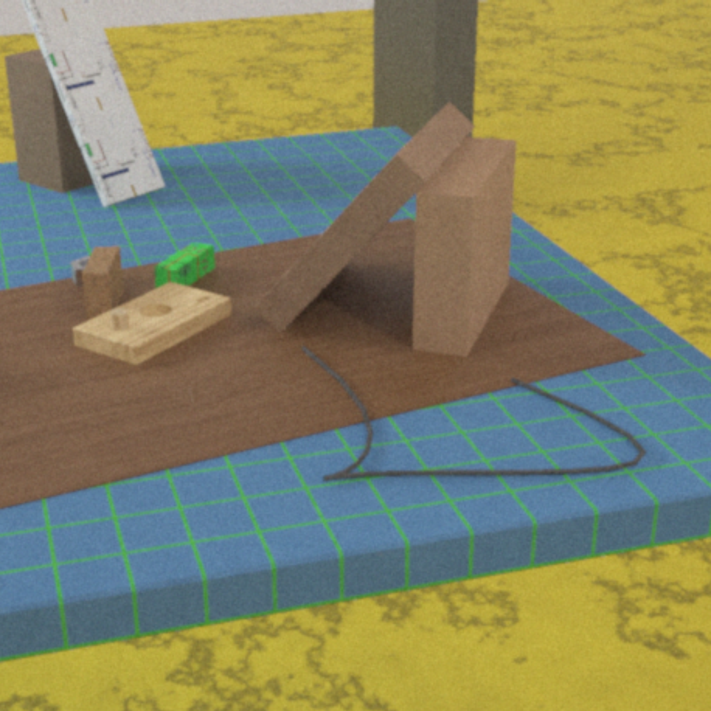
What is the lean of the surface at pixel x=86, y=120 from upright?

Approx. 27°

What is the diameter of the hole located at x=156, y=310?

Approx. 21 mm

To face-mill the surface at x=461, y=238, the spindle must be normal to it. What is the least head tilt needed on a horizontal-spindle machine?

Approx. 0°

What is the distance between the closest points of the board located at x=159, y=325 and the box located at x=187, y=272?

Approx. 7 mm

